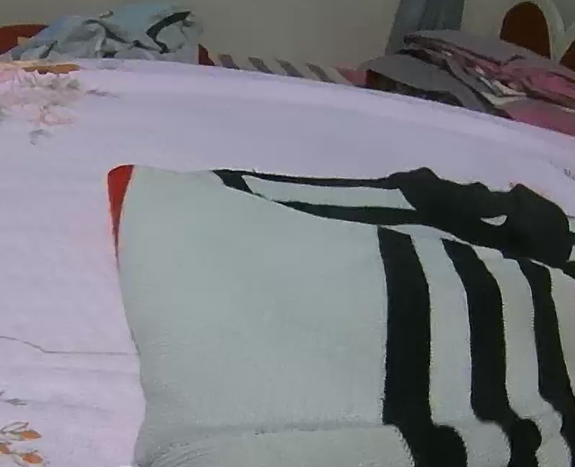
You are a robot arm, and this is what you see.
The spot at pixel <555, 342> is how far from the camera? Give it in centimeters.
22.4 cm
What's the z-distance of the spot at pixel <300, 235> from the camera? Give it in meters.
0.241 m
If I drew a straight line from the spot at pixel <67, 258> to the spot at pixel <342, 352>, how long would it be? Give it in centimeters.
12.2 cm
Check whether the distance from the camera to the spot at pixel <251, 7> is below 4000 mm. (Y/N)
Y
